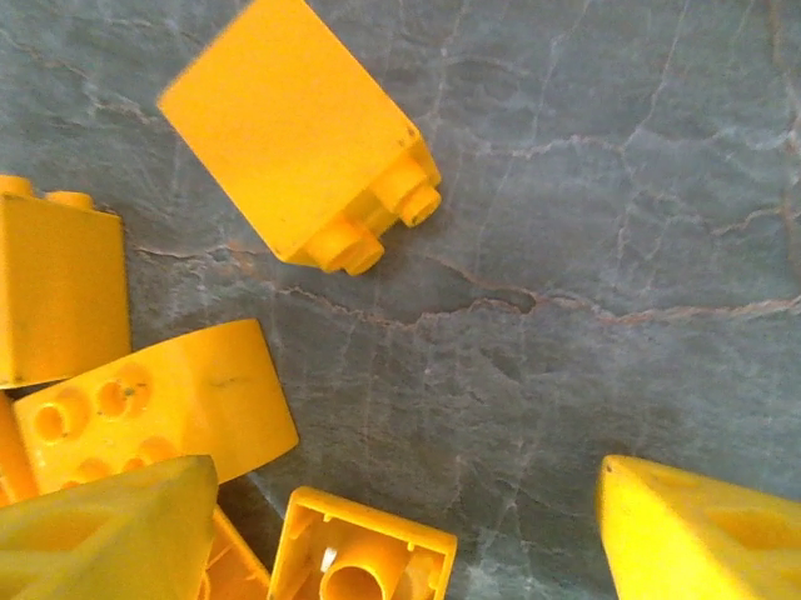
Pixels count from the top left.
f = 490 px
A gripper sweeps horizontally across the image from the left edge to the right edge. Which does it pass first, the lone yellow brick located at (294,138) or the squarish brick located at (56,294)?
the squarish brick
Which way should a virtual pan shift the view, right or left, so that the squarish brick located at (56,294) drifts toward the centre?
left
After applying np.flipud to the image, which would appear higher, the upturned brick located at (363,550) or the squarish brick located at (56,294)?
the upturned brick
